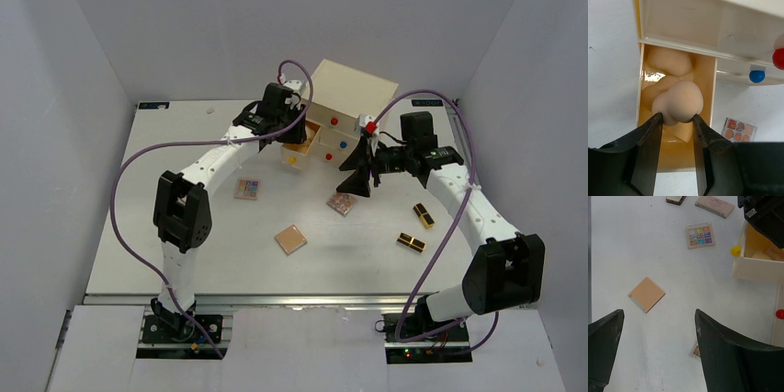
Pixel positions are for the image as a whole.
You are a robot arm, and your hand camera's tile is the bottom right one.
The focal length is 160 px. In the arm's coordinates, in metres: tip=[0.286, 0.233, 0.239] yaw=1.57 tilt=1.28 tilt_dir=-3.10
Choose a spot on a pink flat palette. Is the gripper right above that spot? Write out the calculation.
Pink flat palette: pixel (714, 206)
Going straight down, the gripper lands at: (676, 341)
Error right in the picture ≈ 0.119 m
Error up in the picture ≈ 0.368 m
Picture right, in the arm's axes = (cos(yaw), sin(yaw)) = (cos(1.57), sin(1.57)) = (0.001, 1.000)
Picture up, in the arm's axes = (-sin(yaw), cos(yaw)) = (-1.000, 0.001)
Move = error right × picture right + error up × picture up = 0.119 × (0.001, 1.000) + 0.368 × (-1.000, 0.001) = (-0.368, 0.119) m
Goal = tip + move = (0.286, 0.233) + (-0.368, 0.119) = (-0.082, 0.352) m
Length of the move = √((-0.368)² + 0.119²) = 0.387 m
Lined up (within 0.02 m)? 0.387 ≥ 0.02, so no
